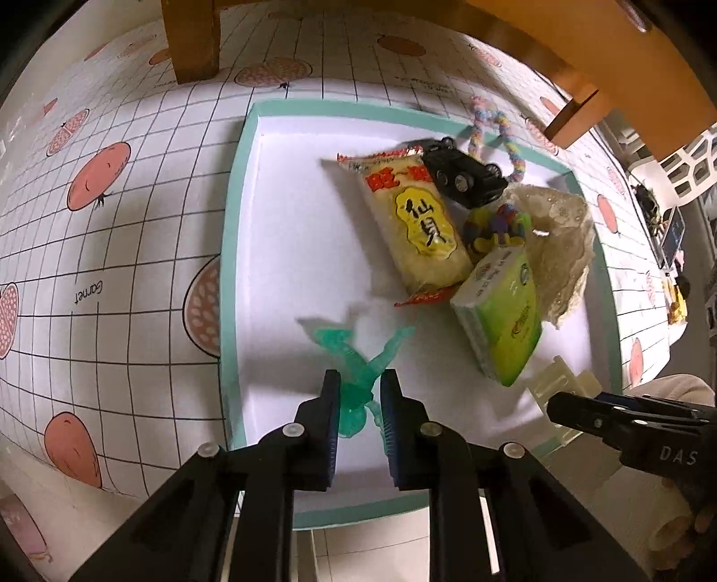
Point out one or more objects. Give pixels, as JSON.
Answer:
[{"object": "pomegranate-print gridded cloth", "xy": [112, 251]}]

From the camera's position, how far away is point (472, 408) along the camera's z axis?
0.147 meters

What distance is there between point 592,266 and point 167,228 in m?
0.337

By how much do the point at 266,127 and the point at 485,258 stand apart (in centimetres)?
15.7

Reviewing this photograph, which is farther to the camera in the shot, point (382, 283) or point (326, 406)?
point (382, 283)

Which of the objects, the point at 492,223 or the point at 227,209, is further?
the point at 492,223

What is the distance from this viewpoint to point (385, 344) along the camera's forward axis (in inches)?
5.62

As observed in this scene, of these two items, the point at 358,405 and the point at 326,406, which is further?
the point at 358,405

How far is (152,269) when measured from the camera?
0.125 meters

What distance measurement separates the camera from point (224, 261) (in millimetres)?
108

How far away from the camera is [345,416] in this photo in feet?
0.386

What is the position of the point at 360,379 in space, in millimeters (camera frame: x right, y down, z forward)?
(2, 34, 124)

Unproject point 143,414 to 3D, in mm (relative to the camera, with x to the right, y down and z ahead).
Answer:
(-118, 60, 109)

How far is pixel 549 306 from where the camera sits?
0.469 feet

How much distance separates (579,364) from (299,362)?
0.224 meters

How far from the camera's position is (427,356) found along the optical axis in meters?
0.147

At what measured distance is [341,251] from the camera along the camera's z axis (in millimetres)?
147

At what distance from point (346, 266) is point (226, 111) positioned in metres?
0.160
